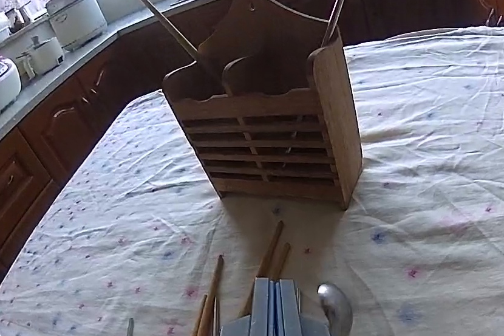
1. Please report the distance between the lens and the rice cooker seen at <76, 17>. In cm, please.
150.8cm
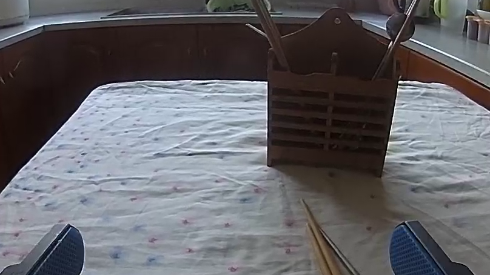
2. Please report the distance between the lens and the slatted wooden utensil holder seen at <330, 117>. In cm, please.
41.2cm
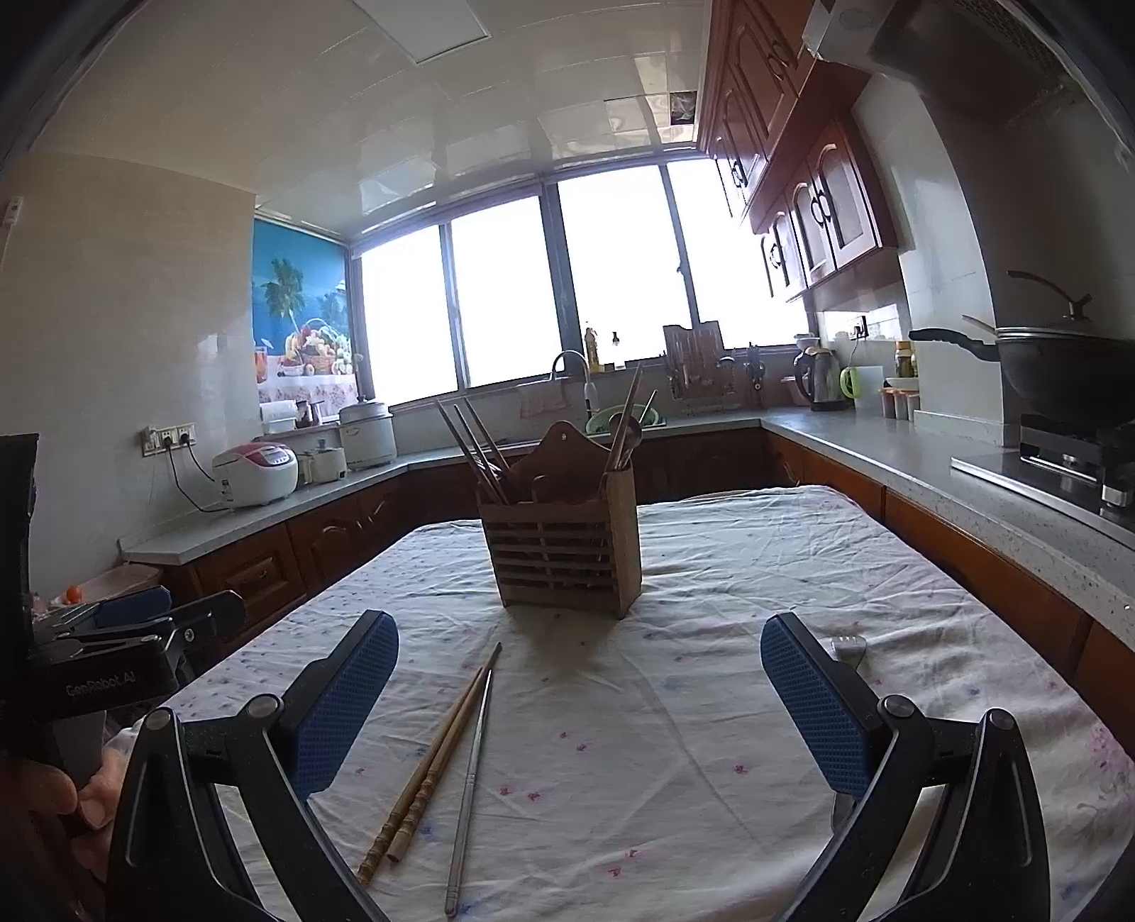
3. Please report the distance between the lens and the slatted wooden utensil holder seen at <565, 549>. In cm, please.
41.2cm
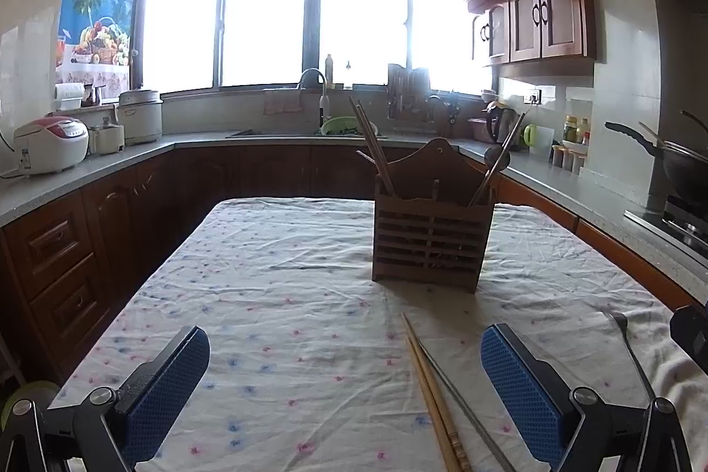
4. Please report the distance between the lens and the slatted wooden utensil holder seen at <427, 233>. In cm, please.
40.0cm
